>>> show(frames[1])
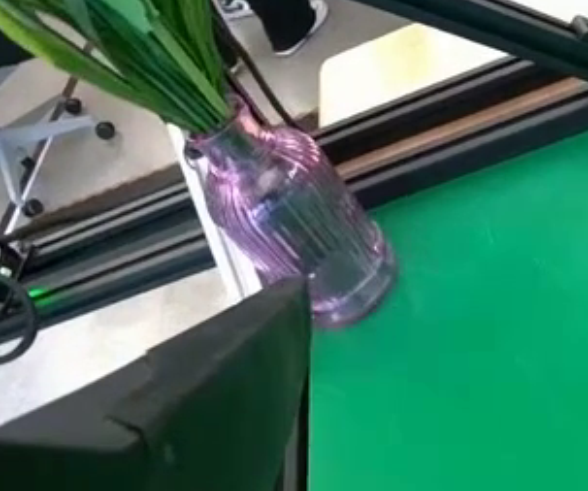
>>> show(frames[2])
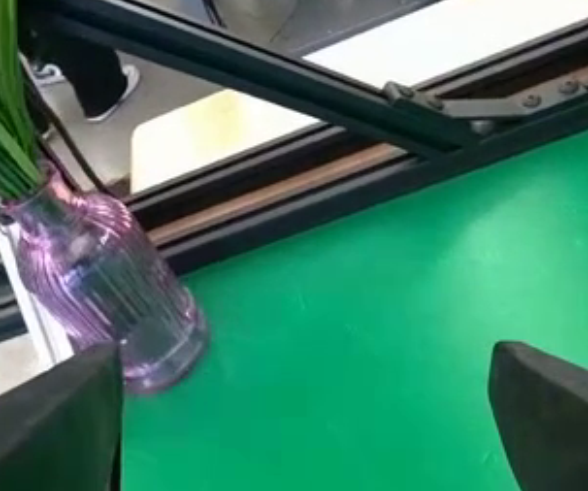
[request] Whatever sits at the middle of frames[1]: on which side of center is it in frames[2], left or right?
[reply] left
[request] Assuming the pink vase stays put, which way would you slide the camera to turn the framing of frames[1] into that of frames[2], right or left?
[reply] right
